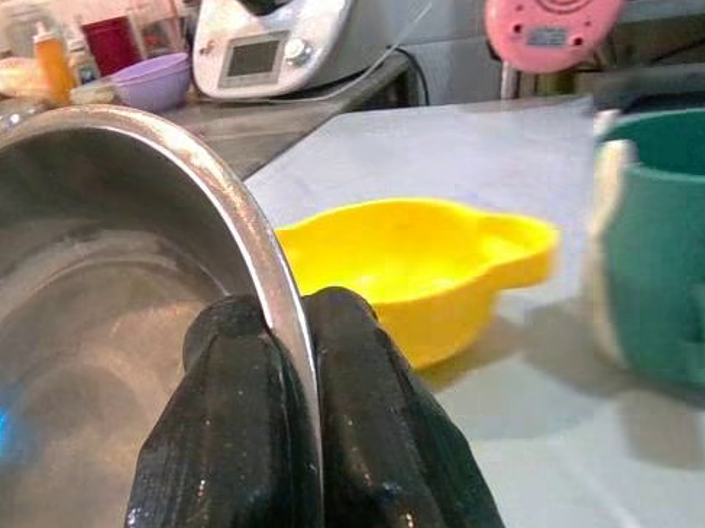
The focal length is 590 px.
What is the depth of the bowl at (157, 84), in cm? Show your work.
Real size ≈ 12.9 cm
Edges: (120, 97), (190, 74)
Size in the image = √((190 - 120)² + (97 - 74)²) = 74 px
Depth = focal length × real size / size in the image = 590 × 12.9 / 74 = 102.9 cm
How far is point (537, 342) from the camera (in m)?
0.278
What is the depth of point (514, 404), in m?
0.243
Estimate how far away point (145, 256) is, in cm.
14.7
